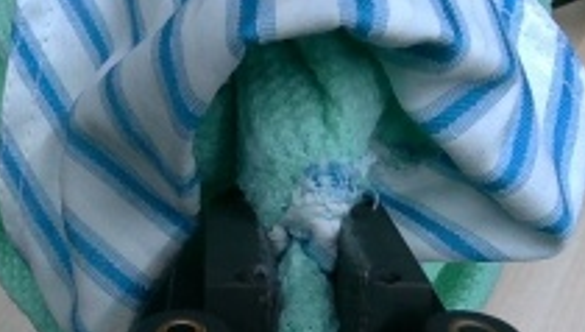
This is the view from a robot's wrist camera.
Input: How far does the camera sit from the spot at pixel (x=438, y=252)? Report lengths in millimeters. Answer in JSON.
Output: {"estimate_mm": 107}
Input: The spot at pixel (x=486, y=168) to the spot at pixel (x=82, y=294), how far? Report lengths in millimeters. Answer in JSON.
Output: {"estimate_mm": 64}
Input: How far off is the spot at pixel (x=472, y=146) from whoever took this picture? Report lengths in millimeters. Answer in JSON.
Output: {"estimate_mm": 88}
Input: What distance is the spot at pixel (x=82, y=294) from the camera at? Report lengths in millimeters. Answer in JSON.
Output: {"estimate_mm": 93}
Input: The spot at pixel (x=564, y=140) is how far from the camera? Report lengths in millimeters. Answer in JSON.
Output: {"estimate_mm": 98}
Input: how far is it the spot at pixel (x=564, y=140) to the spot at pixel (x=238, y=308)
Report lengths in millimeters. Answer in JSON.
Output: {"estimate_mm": 58}
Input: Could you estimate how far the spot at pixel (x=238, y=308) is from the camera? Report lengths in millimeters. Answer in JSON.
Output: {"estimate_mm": 77}
